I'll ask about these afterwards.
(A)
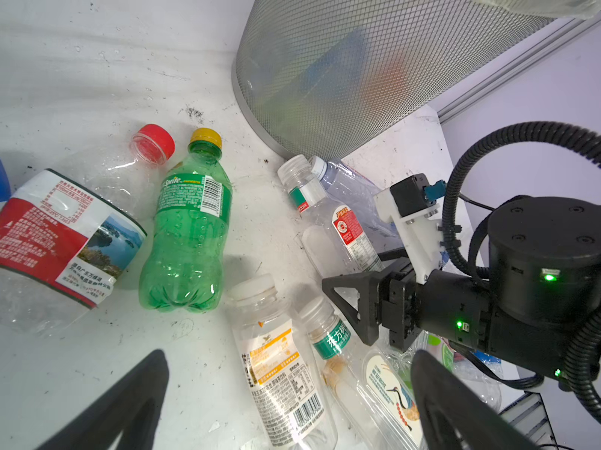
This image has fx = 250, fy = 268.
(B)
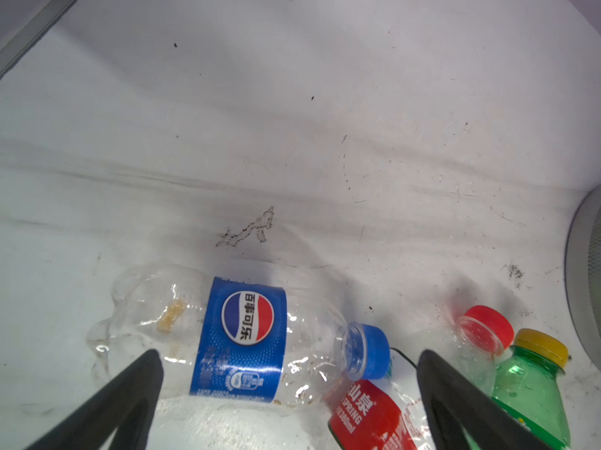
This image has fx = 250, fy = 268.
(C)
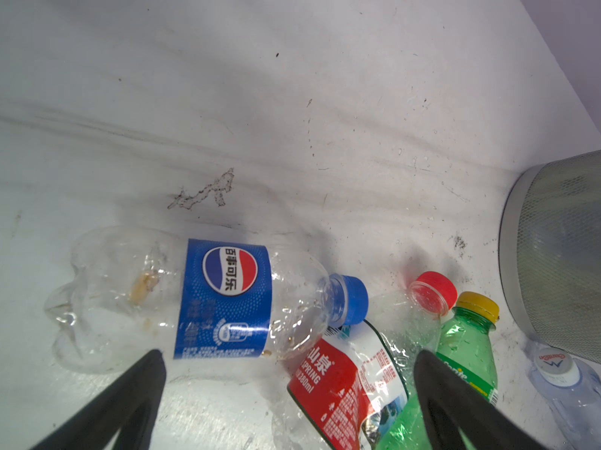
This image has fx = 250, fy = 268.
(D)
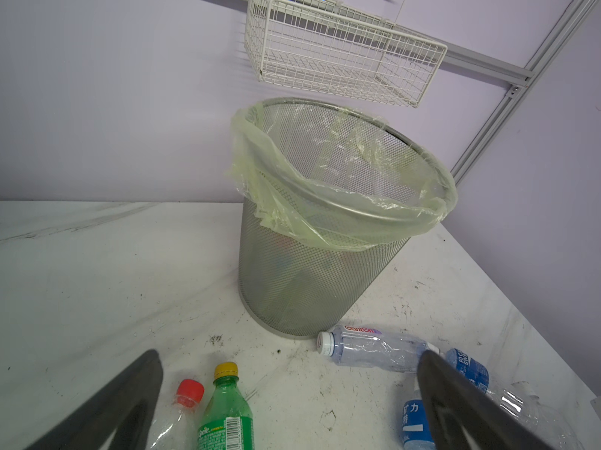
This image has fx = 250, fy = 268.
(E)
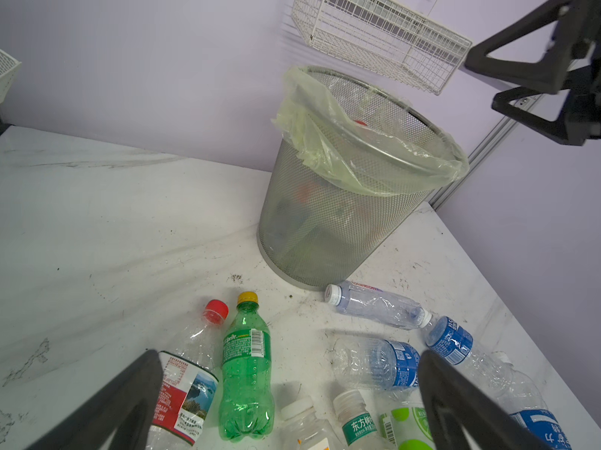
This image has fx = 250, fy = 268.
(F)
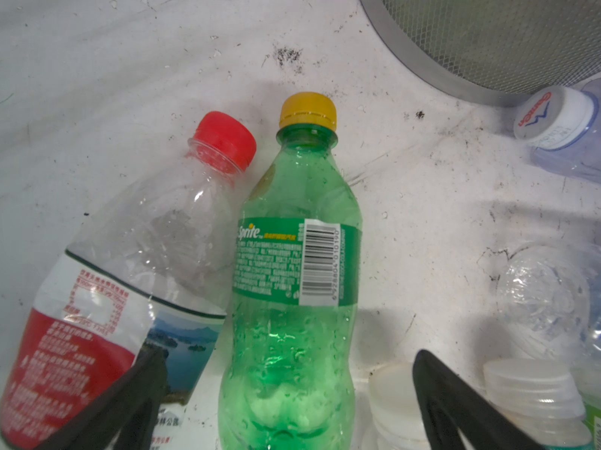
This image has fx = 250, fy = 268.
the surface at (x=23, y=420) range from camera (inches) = 3.5
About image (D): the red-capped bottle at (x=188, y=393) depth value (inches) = 12.0
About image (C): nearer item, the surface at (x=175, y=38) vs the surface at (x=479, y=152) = surface at (x=175, y=38)
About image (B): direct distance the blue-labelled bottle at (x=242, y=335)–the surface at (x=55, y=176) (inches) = 6.0
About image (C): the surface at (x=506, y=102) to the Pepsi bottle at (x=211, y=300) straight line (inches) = 15.1
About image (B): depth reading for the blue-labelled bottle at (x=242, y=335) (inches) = 5.0
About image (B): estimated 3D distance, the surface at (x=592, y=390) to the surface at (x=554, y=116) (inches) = 10.4
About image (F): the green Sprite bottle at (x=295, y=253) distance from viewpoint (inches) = 3.9
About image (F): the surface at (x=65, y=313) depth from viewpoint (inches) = 4.0
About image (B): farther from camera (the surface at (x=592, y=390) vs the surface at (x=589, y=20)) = surface at (x=589, y=20)
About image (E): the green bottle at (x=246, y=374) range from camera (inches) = 11.6
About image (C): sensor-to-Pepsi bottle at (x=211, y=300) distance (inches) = 4.5
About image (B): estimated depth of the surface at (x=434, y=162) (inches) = 9.1
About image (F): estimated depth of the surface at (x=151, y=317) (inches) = 4.1
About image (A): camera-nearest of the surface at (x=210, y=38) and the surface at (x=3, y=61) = surface at (x=3, y=61)
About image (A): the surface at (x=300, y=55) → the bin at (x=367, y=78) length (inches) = 2.7
